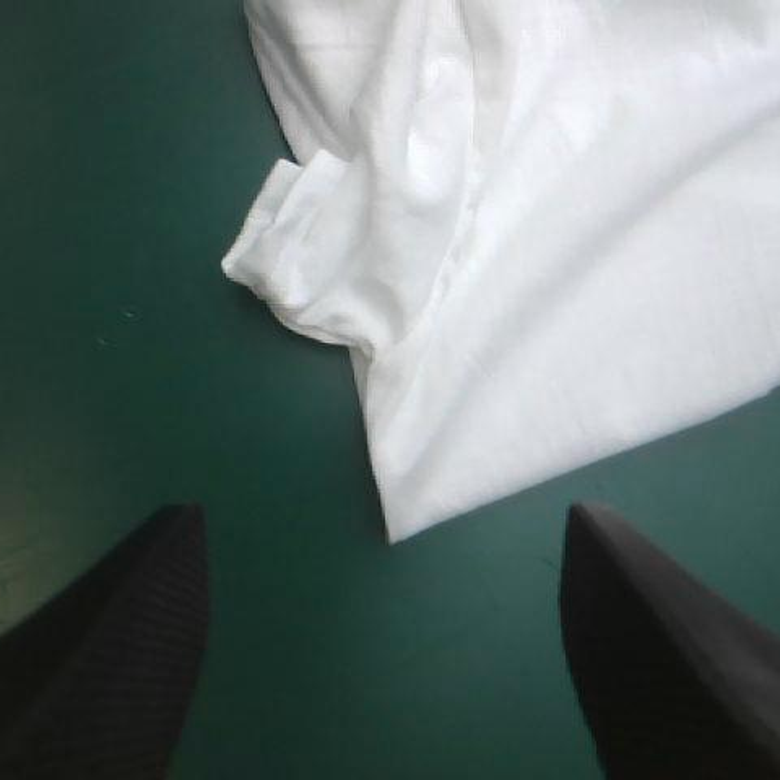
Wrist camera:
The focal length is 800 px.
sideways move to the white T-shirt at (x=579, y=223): right 72 millimeters
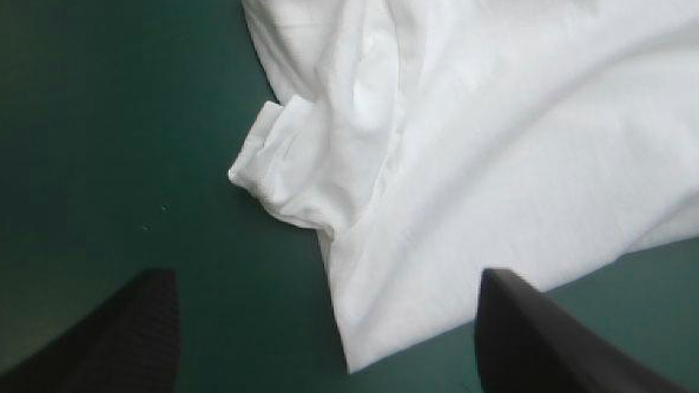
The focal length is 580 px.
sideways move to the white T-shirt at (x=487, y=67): right 87 millimeters
